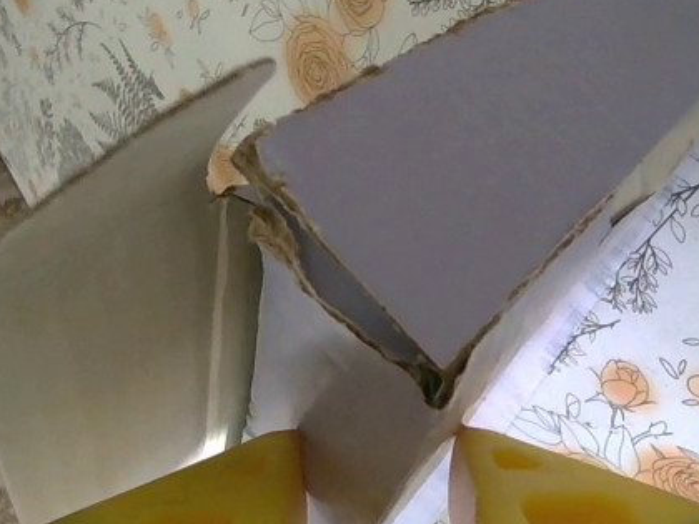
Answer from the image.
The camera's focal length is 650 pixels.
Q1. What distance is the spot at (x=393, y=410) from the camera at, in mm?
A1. 77mm from the camera.

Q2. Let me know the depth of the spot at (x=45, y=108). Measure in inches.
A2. That's 20.5in.

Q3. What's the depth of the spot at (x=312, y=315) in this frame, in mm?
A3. Its depth is about 81mm.

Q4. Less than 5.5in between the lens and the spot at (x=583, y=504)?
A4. Yes.

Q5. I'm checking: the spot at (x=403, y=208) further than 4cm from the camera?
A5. Yes.

